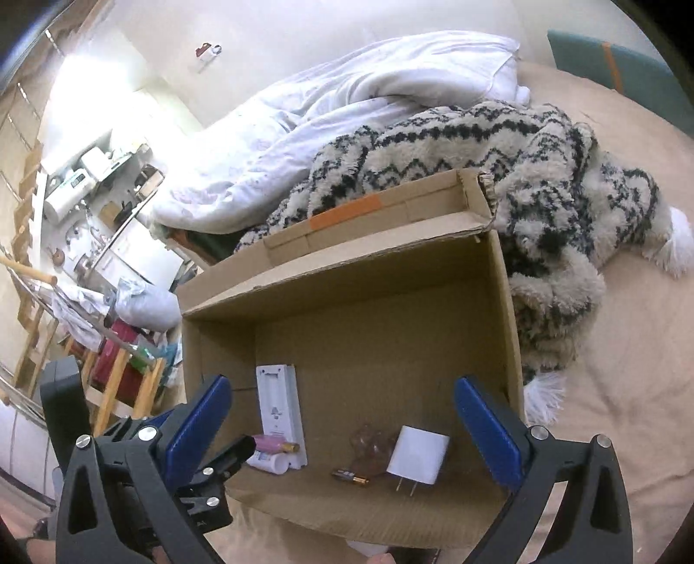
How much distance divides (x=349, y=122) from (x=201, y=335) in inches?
18.52

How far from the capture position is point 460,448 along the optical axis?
0.630 ft

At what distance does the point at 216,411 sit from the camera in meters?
0.086

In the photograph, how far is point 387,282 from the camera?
0.675 ft

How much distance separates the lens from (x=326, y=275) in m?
0.177

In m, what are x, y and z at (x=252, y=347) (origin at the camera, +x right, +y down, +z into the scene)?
(-0.117, 0.060, 0.307)

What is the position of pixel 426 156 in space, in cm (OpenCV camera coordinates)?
(10.7, -19.5, 32.0)

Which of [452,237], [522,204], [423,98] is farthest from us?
[423,98]

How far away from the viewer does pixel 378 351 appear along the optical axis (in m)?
0.244

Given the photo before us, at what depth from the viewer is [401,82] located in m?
0.435

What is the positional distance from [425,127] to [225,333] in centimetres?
39.2

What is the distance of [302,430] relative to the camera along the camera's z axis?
262 mm

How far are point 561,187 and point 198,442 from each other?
12.76 inches

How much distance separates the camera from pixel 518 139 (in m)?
0.259

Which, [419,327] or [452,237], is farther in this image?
[419,327]

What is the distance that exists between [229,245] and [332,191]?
291 mm

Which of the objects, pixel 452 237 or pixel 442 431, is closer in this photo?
pixel 452 237

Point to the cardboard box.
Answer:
(347,521)
